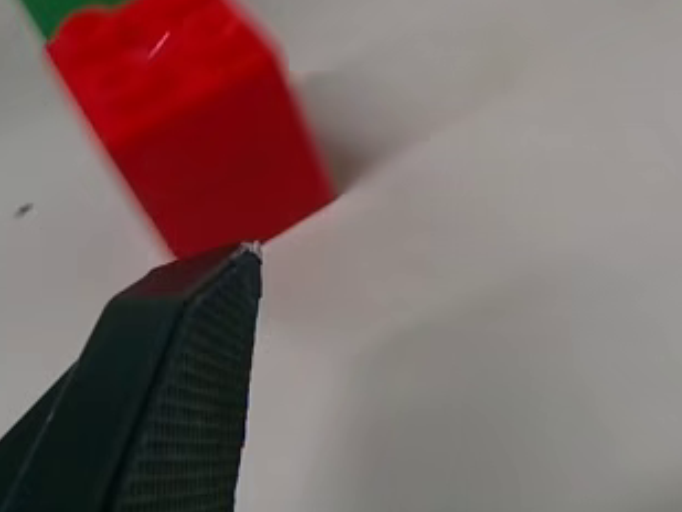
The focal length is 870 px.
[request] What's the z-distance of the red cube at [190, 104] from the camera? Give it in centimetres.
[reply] I'd say 13.1 centimeters.
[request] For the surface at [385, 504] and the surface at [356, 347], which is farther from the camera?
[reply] The surface at [356, 347] is the farther one.
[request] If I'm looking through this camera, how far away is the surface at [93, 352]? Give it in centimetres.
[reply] Roughly 7.4 centimeters.
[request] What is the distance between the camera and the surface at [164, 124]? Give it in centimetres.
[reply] The depth is 13.0 centimeters.
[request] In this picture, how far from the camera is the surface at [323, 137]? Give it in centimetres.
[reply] 17.1 centimeters.
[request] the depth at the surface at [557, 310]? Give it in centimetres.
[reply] The surface at [557, 310] sits about 13.4 centimeters away.
